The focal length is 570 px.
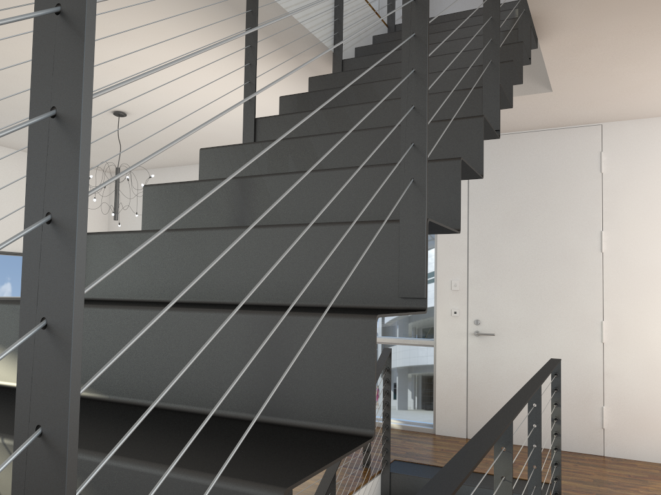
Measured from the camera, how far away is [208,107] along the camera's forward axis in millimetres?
3659

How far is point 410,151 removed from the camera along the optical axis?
1033mm

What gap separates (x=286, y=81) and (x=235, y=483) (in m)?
2.88

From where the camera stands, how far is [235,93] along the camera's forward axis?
3398 millimetres

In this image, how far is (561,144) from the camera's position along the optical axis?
3931 millimetres

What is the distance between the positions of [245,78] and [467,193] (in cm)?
248

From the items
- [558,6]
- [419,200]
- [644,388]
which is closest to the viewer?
[419,200]

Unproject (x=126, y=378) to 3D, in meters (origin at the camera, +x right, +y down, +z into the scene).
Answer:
(-0.35, 0.20, 0.99)

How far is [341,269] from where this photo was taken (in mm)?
1088

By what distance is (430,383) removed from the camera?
14.2 ft

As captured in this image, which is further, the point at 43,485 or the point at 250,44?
the point at 250,44

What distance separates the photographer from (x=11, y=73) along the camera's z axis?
124 inches

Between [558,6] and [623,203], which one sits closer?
[558,6]

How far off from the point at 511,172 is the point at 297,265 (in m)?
3.29

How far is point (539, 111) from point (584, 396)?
1879 millimetres

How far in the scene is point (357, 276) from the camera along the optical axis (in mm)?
1072

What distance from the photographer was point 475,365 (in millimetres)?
4103

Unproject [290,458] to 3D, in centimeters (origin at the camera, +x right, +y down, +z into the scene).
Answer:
(-5, 23, 67)

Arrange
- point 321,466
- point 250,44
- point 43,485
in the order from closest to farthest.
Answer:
1. point 43,485
2. point 321,466
3. point 250,44

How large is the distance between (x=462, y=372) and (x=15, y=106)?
3526 mm

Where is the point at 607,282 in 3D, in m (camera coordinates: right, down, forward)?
(1.82, 0.13, 3.76)

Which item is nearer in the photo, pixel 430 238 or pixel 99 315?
pixel 99 315

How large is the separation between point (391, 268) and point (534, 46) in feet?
6.59
